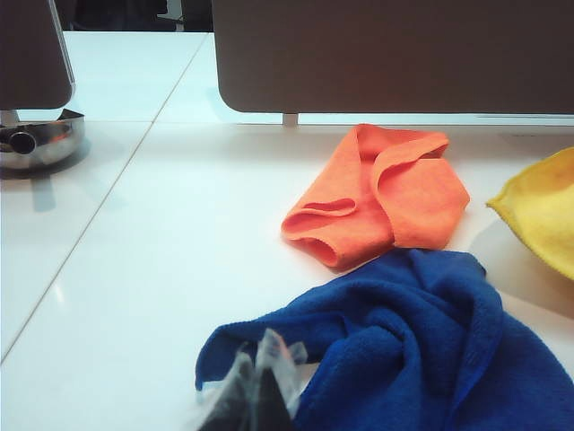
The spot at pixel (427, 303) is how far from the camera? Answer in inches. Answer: Along the camera's viewing axis, the spot at pixel (427, 303) is 10.1 in out.
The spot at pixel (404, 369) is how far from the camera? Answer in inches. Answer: Along the camera's viewing axis, the spot at pixel (404, 369) is 8.8 in out.
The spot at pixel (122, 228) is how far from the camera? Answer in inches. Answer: Along the camera's viewing axis, the spot at pixel (122, 228) is 14.8 in out.
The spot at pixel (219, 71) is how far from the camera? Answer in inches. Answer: Along the camera's viewing axis, the spot at pixel (219, 71) is 21.6 in out.
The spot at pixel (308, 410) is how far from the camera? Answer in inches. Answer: Along the camera's viewing axis, the spot at pixel (308, 410) is 8.2 in out.
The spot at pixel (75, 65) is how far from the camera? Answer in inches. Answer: Along the camera's viewing axis, the spot at pixel (75, 65) is 33.4 in out.
